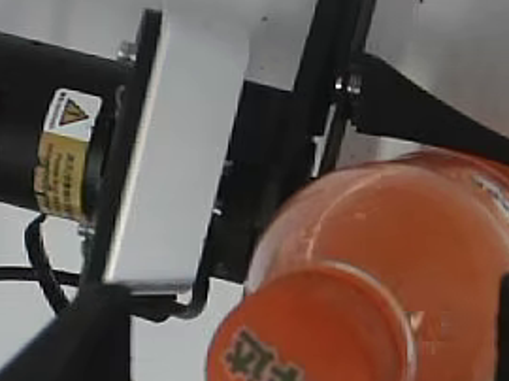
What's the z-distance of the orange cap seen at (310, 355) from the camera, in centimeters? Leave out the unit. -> 17.2
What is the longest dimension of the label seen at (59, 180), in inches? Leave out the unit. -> 2.0
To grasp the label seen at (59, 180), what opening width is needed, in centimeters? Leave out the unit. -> 1.8
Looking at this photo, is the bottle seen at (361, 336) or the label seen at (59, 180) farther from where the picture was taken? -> label
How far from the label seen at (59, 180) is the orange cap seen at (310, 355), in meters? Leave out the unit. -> 0.202
